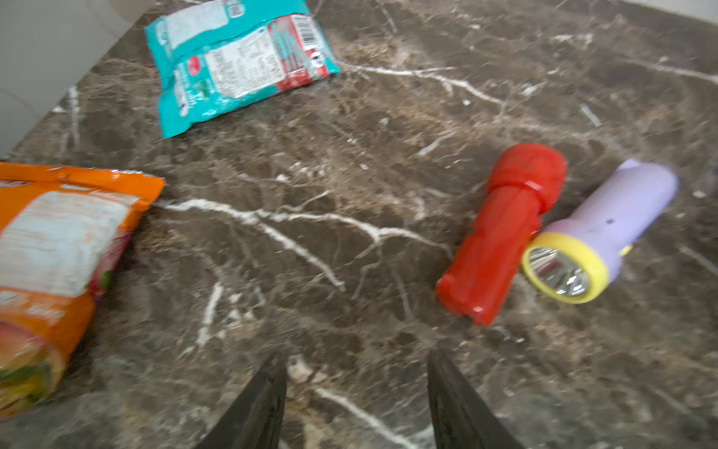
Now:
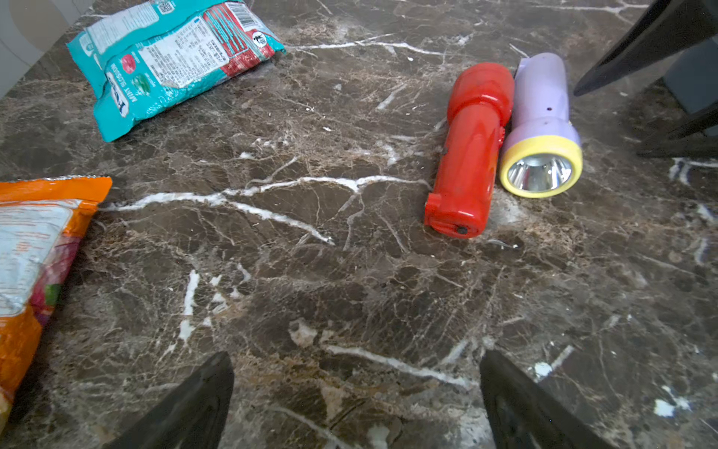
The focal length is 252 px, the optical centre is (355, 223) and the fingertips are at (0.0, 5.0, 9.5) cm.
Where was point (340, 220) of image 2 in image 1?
[355, 267]
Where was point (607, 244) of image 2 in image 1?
[619, 365]
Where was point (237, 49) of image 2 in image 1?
[293, 67]
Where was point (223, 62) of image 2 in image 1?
[278, 78]
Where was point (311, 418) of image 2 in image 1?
[291, 447]
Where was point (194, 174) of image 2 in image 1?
[234, 187]
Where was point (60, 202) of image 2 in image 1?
[120, 198]
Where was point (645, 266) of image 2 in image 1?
[654, 401]
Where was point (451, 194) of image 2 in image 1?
[466, 281]
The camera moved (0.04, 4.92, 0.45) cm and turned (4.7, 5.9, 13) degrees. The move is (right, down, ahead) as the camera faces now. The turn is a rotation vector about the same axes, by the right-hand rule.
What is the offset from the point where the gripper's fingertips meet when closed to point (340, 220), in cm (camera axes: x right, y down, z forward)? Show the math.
In image 1: (355, 267)
Lens distortion: small
Without the rotation = (355, 267) rotated by (-4.7, -5.9, -13) degrees = (341, 290)
Shift in y = 290 - 220 = 70 px
Pixels from centre = 290 - 223 = 67 px
Depth = (focal length · move down - pixels from centre · move ahead) / shift = (252 · 4.92 - 67 · 0.45) / 70 = (1239.84 - 30.15) / 70 = 1209.69 / 70 = 17.3 cm
Right of the camera = (x - centre x) · depth / focal length = (340 - 355) · 17.3 / 252 = -1.0 cm
Down from the camera = (y - centre y) · depth / focal length = (220 - 223) · 17.3 / 252 = -0.2 cm
From the fingertips = (right, down, depth) - fingertips = (-1.0, -0.2, 17.3) - (0.0, 5.0, 9.5) = (-1.0, -5.2, 7.8) cm
Would the fingertips close on that exact spot? no
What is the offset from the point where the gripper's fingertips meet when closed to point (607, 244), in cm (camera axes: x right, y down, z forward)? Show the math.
In image 1: (619, 365)
Lens distortion: small, but non-square pixels can throw off triangulation
Estimated depth ≈ 17.6 cm
Right of the camera = (x - centre x) · depth / focal length = (607 - 355) · 17.6 / 252 = 17.6 cm
Down from the camera = (y - centre y) · depth / focal length = (244 - 223) · 17.6 / 252 = 1.5 cm
From the fingertips = (right, down, depth) - fingertips = (17.6, 1.5, 17.6) - (0.0, 5.0, 9.5) = (17.6, -3.5, 8.1) cm
Would the fingertips close on that exact spot? no
